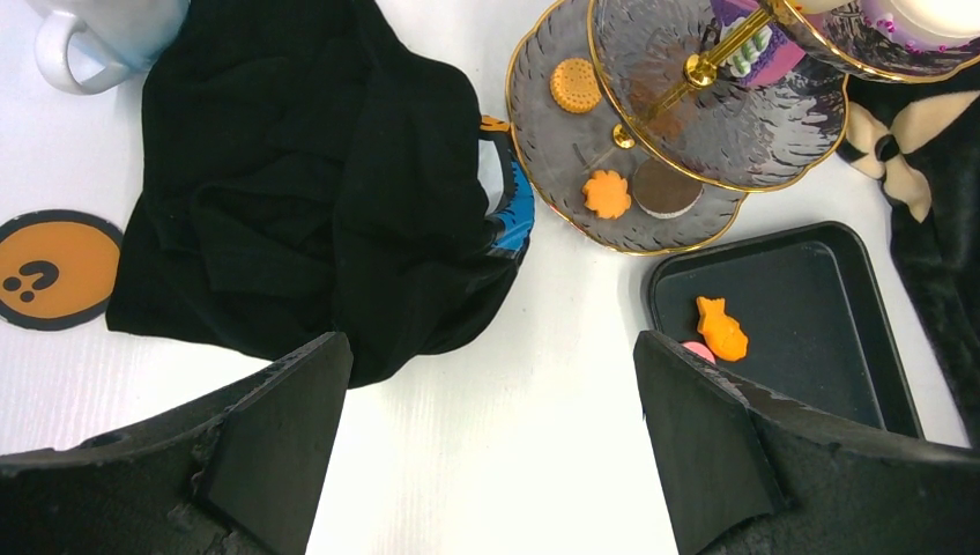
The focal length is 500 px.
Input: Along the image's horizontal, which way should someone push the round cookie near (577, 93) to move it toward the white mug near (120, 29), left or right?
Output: left
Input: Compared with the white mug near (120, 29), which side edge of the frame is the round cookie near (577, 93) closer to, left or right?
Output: right
